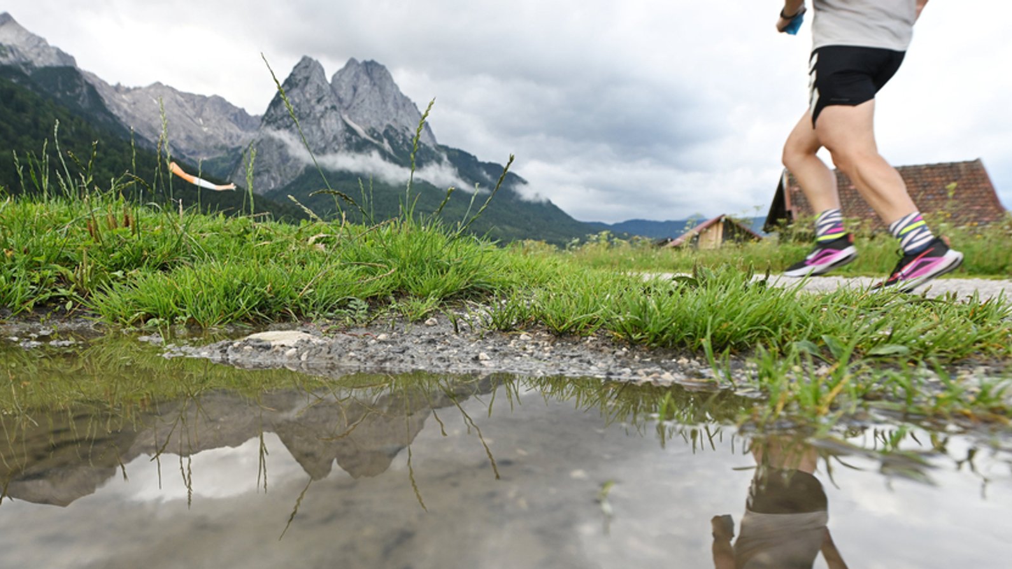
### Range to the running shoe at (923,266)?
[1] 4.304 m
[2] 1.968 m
[2] 1.968 m

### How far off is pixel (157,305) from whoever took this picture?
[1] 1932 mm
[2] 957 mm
[1] 1932 mm

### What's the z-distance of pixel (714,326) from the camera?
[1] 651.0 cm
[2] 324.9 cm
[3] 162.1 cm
[3] 162.1 cm

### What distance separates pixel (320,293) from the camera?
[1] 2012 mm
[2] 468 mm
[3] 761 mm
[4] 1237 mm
[1] 2012 mm

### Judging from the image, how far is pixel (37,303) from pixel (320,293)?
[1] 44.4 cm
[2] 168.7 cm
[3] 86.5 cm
[3] 86.5 cm

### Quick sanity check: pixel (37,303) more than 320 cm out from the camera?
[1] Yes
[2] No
[2] No

